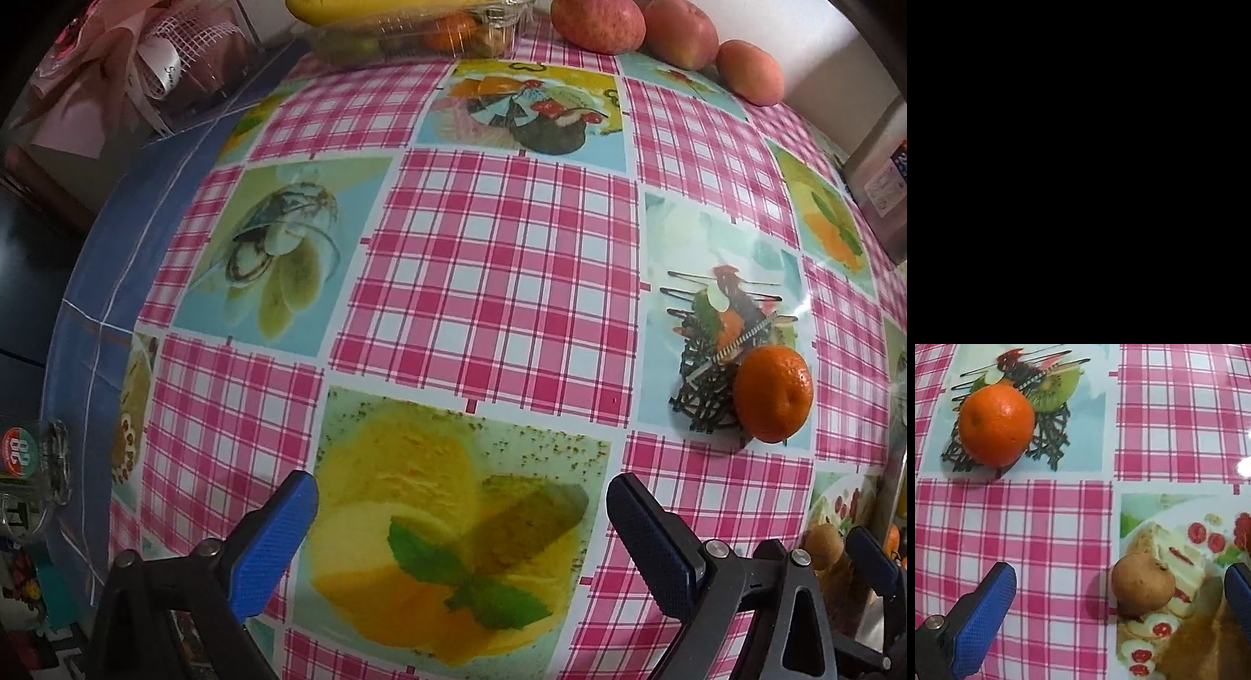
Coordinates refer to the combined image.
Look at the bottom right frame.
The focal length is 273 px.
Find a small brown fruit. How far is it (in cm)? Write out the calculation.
Location: (1142, 586)
Endpoints: (1113, 592), (1171, 573)
Size in the image = √((1171 - 1113)² + (592 - 573)²) = 61 px
Real size ≈ 2.4 cm
Depth = focal length · real size / size in the image = 273 · 2.4 / 61 = 10.7 cm
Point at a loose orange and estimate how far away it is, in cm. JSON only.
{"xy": [996, 425], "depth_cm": 10.7}
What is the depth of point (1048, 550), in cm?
12.4
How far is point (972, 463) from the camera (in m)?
0.136
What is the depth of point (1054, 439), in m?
0.137
